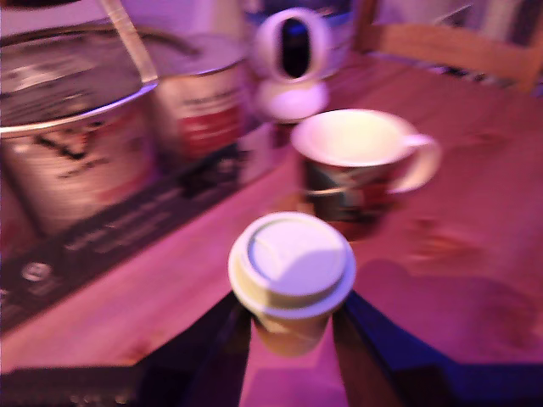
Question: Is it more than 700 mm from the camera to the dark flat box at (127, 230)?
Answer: no

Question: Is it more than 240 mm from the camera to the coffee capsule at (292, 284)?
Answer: no

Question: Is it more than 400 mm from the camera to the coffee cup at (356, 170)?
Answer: no

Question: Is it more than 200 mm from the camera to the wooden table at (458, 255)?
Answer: yes

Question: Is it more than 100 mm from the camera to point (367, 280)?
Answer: yes

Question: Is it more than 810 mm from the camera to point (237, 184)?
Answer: no

